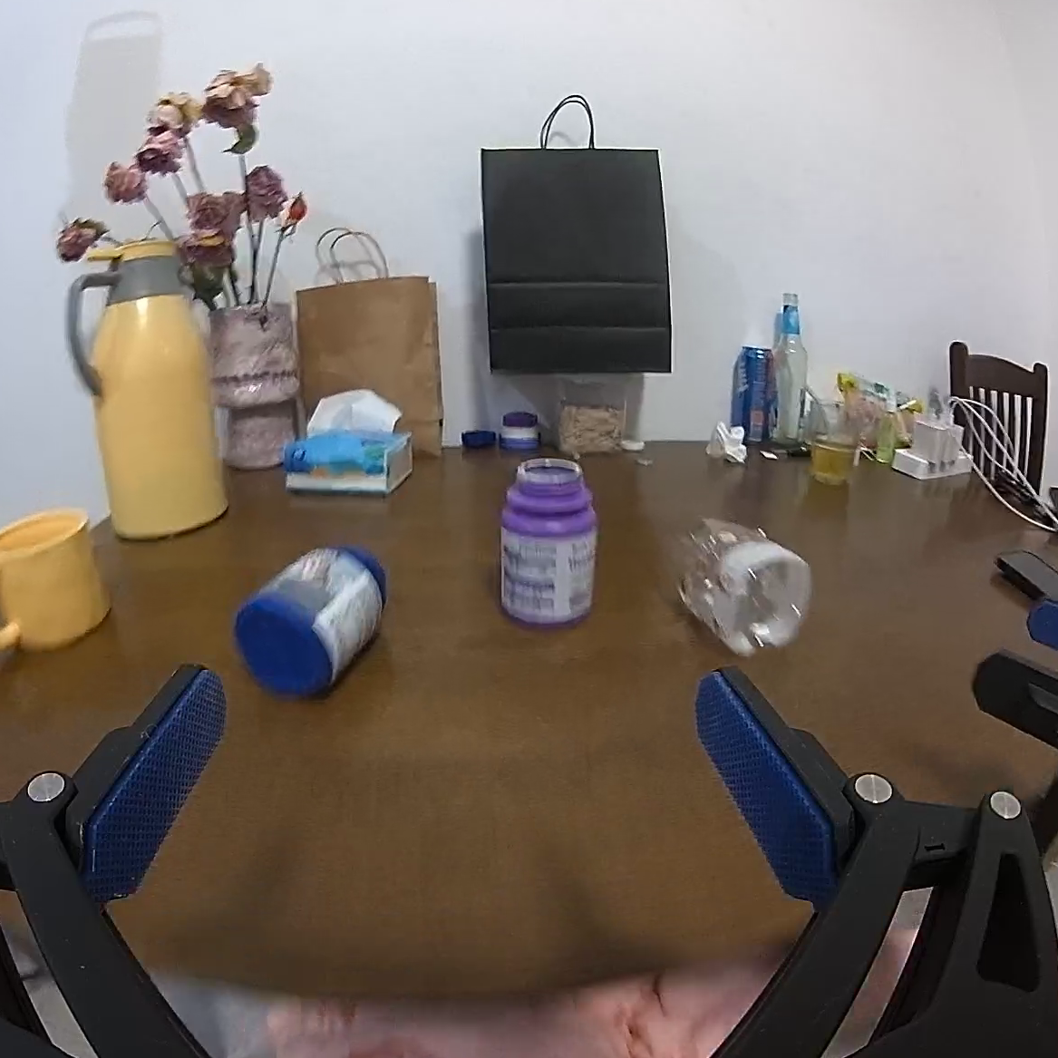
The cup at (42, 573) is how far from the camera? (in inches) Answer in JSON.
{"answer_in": 12.2}
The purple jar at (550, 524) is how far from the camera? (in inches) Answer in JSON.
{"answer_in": 13.1}
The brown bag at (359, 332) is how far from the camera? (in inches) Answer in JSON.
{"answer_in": 30.4}
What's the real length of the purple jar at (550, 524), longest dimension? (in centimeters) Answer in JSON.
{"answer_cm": 10.6}
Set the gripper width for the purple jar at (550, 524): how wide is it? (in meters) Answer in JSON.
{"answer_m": 0.059}
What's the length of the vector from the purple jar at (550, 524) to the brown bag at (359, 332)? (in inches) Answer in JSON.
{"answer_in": 21.6}
